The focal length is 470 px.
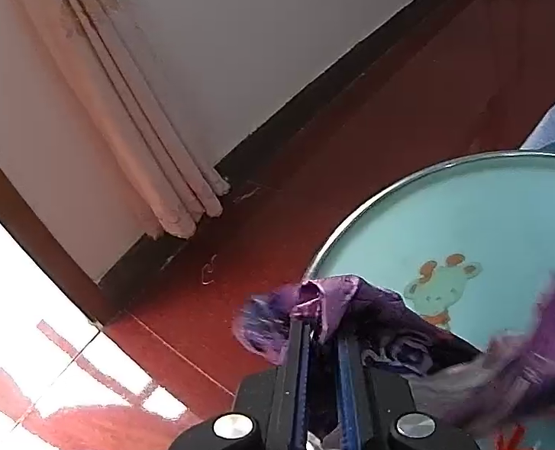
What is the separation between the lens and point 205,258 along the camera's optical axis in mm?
1202

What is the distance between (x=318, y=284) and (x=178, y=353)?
97.0cm

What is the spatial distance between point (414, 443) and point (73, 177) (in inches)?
40.09

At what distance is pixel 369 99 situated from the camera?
4.887ft

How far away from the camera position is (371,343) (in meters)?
0.121

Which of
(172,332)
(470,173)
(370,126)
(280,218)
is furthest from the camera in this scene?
(370,126)

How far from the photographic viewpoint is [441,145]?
1.226m

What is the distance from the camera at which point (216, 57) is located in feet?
3.842

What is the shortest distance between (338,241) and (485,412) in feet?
0.479

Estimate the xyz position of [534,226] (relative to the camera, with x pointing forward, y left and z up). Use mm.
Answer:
(268, -163, -2)

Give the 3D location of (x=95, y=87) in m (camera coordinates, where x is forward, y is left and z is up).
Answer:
(0.831, 0.352, 0.261)

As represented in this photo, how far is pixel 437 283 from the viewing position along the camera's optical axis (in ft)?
1.015

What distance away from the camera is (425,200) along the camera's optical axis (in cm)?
26.6

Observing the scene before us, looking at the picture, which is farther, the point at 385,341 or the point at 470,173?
the point at 470,173

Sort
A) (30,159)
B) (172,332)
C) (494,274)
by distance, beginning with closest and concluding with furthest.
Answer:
(494,274) → (30,159) → (172,332)

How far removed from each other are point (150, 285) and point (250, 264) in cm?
28.3

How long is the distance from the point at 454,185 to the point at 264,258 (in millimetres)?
890

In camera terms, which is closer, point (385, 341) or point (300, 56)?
point (385, 341)

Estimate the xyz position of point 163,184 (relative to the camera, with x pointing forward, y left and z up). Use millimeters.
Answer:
(999, 247, 88)

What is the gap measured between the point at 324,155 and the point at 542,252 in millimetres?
1094

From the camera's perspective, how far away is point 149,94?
902 mm

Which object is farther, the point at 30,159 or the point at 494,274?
the point at 30,159

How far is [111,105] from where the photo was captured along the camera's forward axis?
2.836 feet
